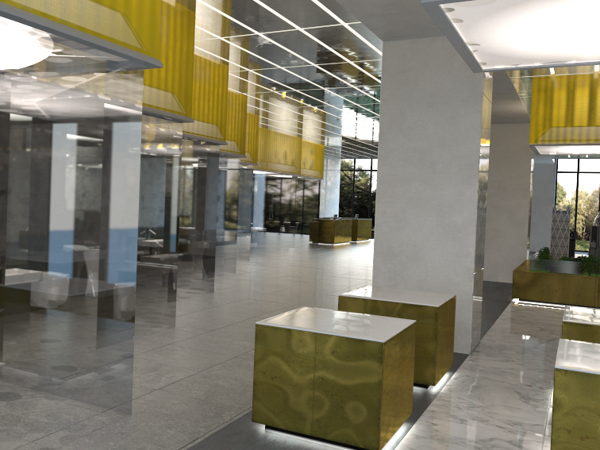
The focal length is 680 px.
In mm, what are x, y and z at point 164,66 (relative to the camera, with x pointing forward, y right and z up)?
(11577, -2276, 2759)

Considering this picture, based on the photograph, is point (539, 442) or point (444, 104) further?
point (444, 104)

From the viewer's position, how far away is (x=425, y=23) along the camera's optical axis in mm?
11763

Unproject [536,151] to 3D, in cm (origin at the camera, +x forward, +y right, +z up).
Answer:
(2188, 639, 209)

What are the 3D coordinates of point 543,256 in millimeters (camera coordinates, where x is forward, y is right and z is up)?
(21841, 6525, -876)

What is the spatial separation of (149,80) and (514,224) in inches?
689

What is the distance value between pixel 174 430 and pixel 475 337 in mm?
7521

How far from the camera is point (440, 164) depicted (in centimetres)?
1273

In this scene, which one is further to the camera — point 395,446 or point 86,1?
point 395,446

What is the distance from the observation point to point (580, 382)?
252 inches

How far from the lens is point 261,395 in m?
7.29

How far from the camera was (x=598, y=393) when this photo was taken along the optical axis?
250 inches

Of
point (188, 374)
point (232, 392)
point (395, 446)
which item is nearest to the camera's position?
point (395, 446)

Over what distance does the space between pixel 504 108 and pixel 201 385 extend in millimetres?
15653

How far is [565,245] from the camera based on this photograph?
2210 cm

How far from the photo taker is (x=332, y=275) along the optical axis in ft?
80.5

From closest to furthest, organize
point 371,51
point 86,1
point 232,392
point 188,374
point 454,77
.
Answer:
point 86,1 < point 232,392 < point 188,374 < point 454,77 < point 371,51

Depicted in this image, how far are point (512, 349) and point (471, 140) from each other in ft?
12.4

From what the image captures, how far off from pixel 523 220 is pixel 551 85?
6926mm

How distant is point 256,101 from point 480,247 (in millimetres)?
12516

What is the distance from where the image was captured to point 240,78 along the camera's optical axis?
19.6m

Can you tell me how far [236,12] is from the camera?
12628mm

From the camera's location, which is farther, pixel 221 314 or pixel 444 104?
pixel 221 314
